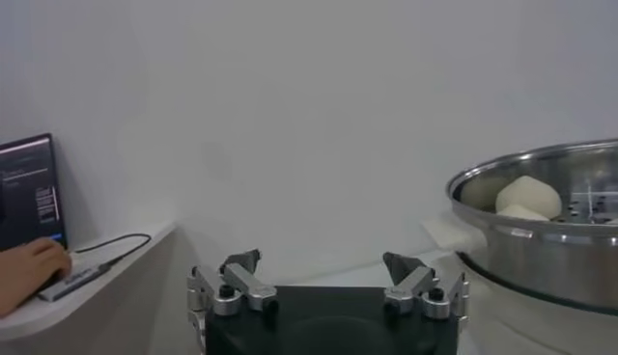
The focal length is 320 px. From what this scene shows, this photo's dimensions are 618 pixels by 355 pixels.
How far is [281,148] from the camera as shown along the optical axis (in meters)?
0.639

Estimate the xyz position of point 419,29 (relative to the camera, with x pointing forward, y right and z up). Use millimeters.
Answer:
(594, 205, 281)

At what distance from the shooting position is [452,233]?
0.329 meters

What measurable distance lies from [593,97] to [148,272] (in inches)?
38.41

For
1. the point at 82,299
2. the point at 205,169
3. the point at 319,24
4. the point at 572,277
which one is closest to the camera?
the point at 572,277

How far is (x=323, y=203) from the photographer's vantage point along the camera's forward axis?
0.661 meters

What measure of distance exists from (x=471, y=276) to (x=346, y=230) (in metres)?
0.346

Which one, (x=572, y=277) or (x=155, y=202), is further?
(x=155, y=202)

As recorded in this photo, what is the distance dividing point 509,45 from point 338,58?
1.064 feet

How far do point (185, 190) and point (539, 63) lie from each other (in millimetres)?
740

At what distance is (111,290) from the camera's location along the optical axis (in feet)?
2.305

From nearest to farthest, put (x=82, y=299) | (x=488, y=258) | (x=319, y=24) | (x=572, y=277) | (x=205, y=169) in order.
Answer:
(x=572, y=277), (x=488, y=258), (x=82, y=299), (x=319, y=24), (x=205, y=169)

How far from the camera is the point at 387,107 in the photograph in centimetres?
62.2

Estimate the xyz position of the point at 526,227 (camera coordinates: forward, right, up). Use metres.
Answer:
(0.262, 0.180, -0.040)

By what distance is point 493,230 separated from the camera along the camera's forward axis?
0.292 m

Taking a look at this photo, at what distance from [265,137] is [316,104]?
0.395ft

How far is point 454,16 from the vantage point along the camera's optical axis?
0.589m

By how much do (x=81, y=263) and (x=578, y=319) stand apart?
0.626m

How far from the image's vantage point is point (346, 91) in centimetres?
61.7

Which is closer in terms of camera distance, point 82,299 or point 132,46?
point 82,299

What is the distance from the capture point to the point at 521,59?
1.967ft

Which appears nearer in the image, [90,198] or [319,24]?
[319,24]

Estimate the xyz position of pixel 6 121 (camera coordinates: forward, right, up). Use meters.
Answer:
(0.641, -0.620, 0.118)
